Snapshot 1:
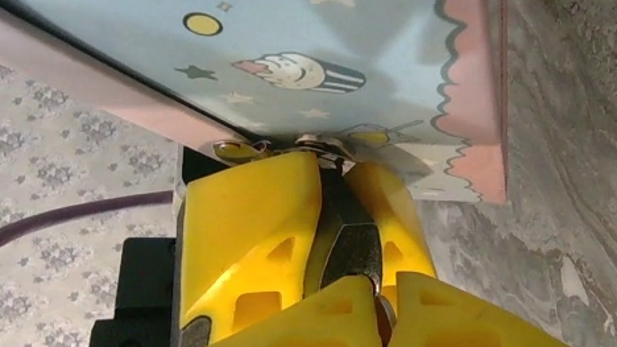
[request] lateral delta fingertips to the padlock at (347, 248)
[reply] About 0.007 metres left.
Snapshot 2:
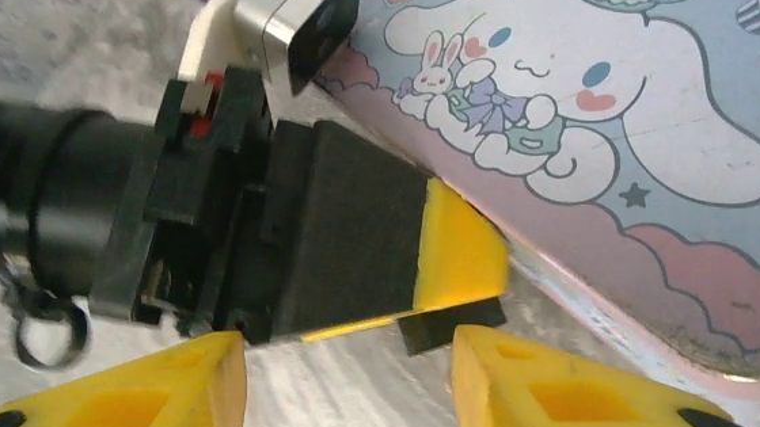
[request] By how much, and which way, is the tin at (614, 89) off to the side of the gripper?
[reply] 0.067 metres right to line up with the tin at (614, 89).
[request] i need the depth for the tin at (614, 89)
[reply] About 0.133 metres from the camera.
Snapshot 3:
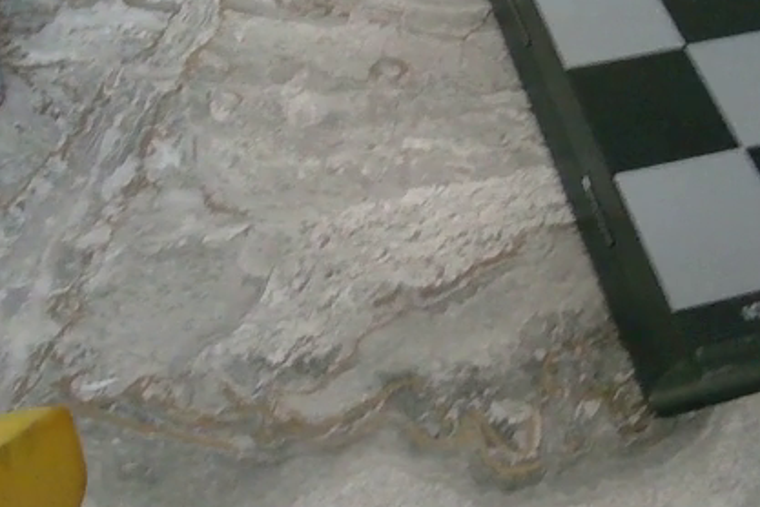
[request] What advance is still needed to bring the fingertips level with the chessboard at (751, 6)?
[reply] I'd say 0.165 metres.
